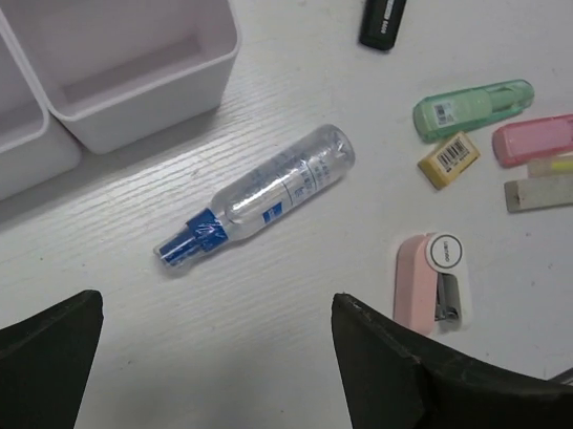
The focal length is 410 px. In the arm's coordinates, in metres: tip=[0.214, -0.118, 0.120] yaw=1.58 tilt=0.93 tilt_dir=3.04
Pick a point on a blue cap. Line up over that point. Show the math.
Blue cap: pixel (206, 230)
Going straight down, the gripper lands at: (195, 289)
Gap right in the image ≈ 0.004 m
Gap up in the image ≈ 0.035 m
Image right, in the arm's axes = (cos(yaw), sin(yaw)) = (cos(1.58), sin(1.58)) = (-0.009, 1.000)
Image up, in the arm's axes = (-sin(yaw), cos(yaw)) = (-1.000, -0.009)
Move = gap right * image right + gap up * image up = 0.004 * (-0.009, 1.000) + 0.035 * (-1.000, -0.009) = (-0.035, 0.004) m
Target = tip + move = (0.214, -0.118) + (-0.035, 0.004) = (0.179, -0.114) m
Length of the move = sqrt((-0.035)^2 + 0.004^2) = 0.035 m
Lined up before moving (within 0.02 m)? 0.035 >= 0.02, so no
